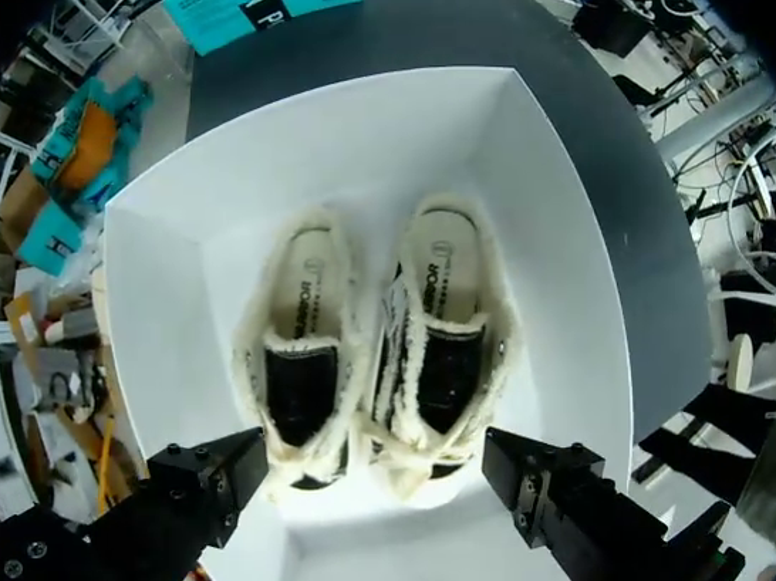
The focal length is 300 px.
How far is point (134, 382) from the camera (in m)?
0.139
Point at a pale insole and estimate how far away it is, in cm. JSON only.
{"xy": [306, 293], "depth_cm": 24.0}
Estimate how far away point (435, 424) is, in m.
0.189
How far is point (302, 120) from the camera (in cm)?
14.9
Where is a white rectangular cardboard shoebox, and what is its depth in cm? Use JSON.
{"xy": [341, 570], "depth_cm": 23.4}
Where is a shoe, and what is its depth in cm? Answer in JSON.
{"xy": [300, 360], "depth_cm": 18.7}
